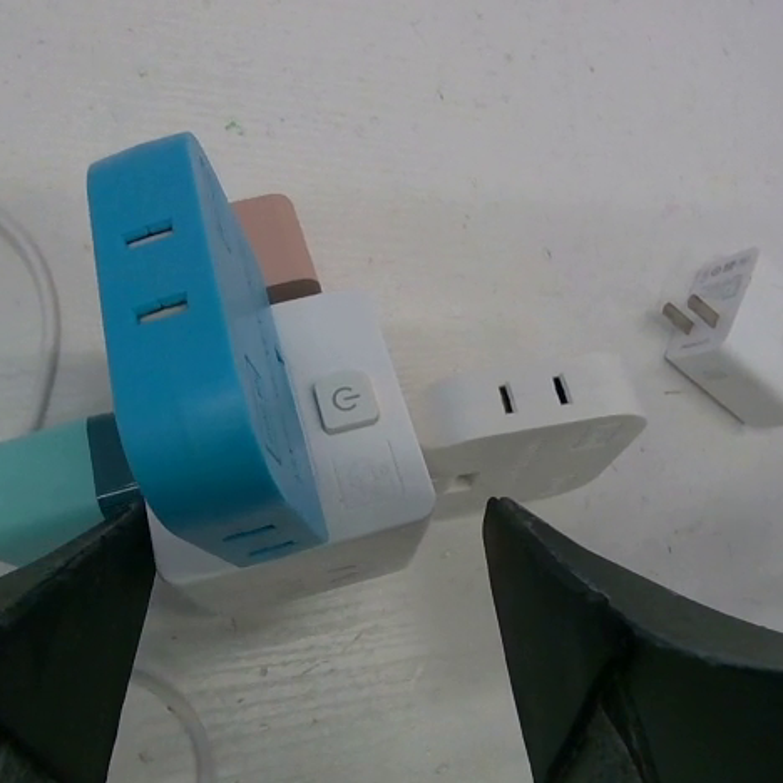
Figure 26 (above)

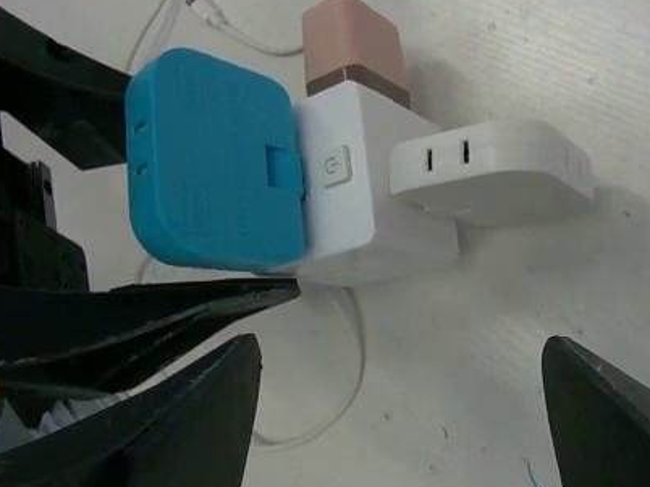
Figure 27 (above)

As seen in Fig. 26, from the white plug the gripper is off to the left.
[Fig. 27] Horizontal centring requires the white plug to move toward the left.
